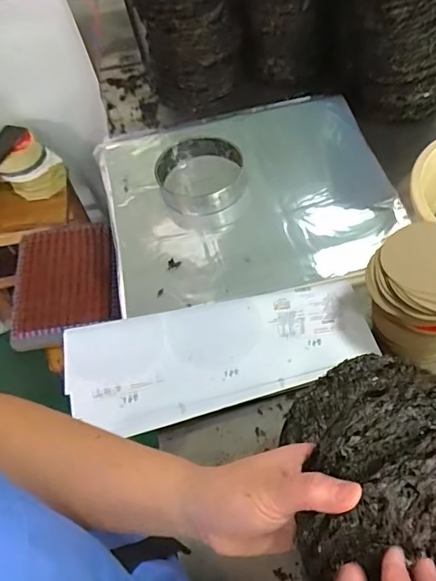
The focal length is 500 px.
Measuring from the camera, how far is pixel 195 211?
3.456 feet

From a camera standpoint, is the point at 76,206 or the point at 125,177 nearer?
the point at 125,177

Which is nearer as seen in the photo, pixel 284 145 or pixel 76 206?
pixel 284 145

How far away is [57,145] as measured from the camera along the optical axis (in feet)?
5.939

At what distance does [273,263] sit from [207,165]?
1.049 ft

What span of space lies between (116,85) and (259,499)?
53.22 inches

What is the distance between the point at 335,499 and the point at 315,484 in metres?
0.015

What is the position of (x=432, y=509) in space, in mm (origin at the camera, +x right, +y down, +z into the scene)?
(125, 128, 261)

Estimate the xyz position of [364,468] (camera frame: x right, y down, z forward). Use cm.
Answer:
(8.9, 10.7, 27.8)

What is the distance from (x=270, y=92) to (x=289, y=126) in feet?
0.529

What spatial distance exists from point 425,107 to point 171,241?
655 millimetres

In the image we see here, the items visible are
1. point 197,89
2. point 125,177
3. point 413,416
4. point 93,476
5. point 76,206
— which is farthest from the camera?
point 76,206

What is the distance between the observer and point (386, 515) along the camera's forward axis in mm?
264

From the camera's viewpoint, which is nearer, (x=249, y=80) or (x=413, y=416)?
(x=413, y=416)

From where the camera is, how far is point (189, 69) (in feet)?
4.141

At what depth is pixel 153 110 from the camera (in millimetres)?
1382

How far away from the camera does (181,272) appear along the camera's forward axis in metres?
1.003

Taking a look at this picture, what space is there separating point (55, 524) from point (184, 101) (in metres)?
1.198

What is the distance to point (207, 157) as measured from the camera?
3.802 ft

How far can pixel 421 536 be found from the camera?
0.260 m

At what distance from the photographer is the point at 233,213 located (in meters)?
1.077

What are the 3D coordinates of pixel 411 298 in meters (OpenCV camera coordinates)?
(0.277, 0.012, 0.676)

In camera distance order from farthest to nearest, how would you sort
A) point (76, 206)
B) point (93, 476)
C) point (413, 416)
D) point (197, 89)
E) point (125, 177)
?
point (76, 206)
point (197, 89)
point (125, 177)
point (93, 476)
point (413, 416)
